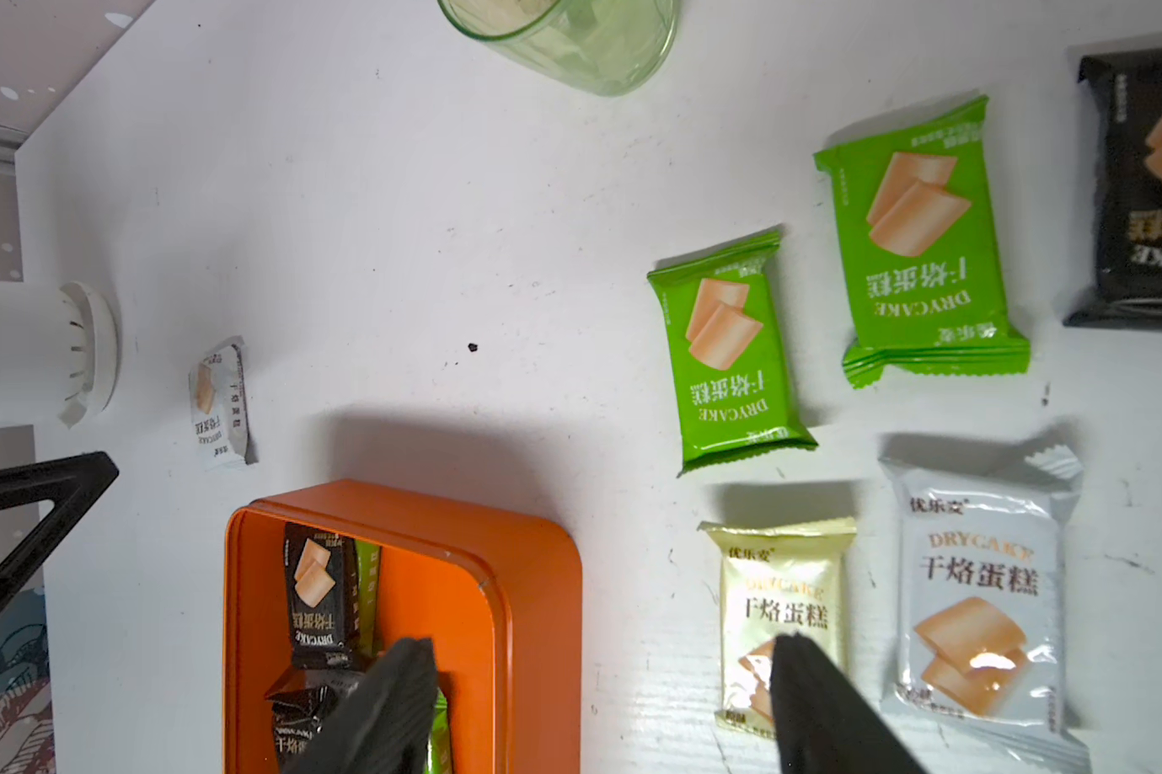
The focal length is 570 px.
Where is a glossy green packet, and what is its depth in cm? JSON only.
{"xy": [918, 239], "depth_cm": 18.4}
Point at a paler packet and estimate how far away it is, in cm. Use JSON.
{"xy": [979, 675], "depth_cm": 17.4}
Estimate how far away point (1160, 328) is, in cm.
16.3
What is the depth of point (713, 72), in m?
0.232
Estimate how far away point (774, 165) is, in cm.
22.0
